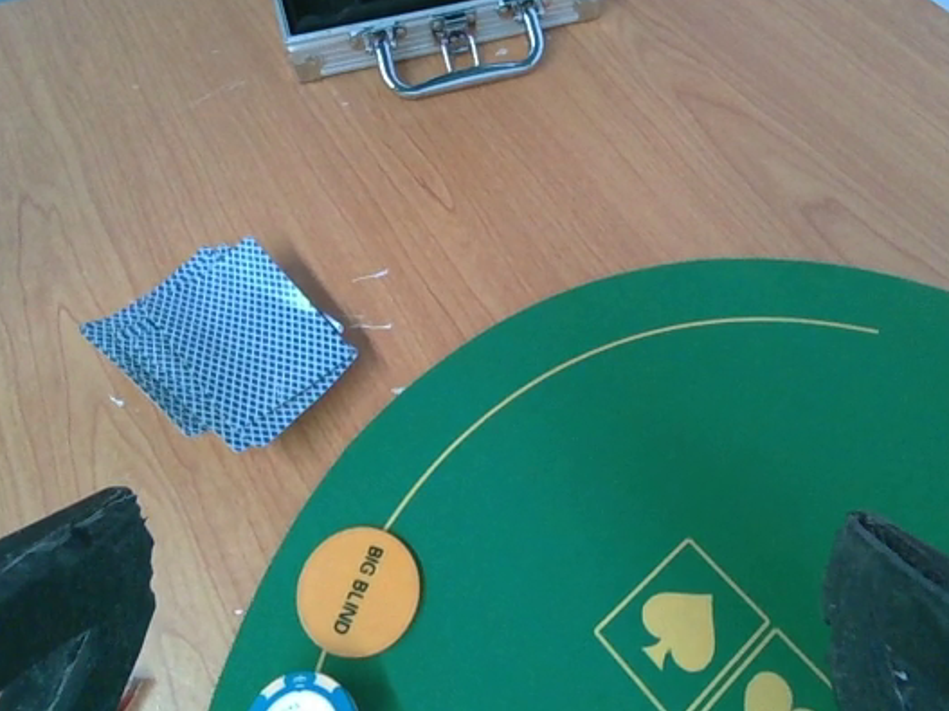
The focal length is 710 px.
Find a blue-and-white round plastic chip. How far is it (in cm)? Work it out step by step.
Pixel: (301, 697)
Opposite edges: (258, 698), (350, 698)
Apparent span = 350 - 258 = 92 px
True span ≈ 3.2 cm
Distance = focal length × true span / apparent span = 710 × 3.2 / 92 = 24.7 cm
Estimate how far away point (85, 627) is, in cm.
8.3
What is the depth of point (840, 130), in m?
0.418
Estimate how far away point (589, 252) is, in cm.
37.2
